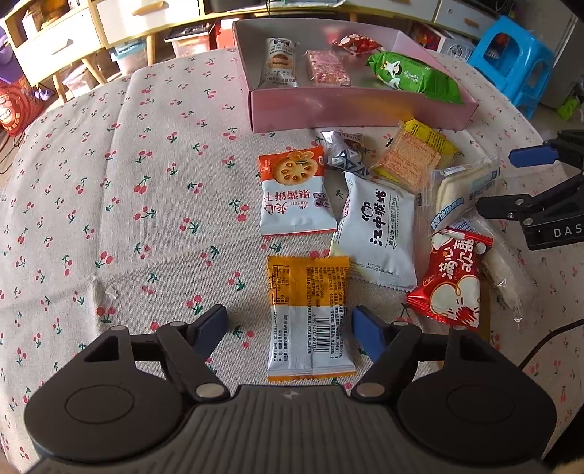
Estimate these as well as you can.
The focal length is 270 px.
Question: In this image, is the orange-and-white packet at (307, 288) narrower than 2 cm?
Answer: no

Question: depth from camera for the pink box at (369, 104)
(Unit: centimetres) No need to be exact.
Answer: 21 cm

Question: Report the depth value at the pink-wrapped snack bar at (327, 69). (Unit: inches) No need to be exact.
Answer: 9 in

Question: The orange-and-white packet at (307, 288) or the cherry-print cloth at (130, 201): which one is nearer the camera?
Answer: the orange-and-white packet

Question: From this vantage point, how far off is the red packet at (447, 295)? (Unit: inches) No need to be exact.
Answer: 6 in

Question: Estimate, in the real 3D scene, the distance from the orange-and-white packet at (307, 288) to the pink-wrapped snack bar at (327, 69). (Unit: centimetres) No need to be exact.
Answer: 22 cm

